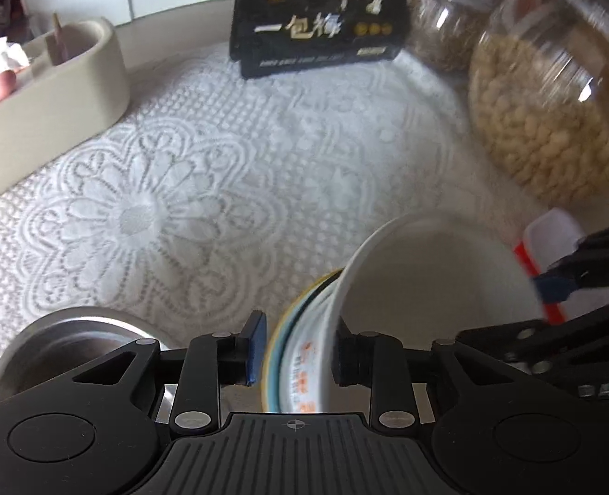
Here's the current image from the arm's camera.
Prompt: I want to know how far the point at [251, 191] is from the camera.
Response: approx. 31.1 centimeters

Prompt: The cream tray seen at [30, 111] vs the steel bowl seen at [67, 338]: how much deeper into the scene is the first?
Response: approx. 4.8 centimeters

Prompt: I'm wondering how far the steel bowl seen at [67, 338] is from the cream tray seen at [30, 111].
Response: approx. 21.7 centimeters

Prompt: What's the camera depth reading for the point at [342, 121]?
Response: approx. 36.6 centimeters

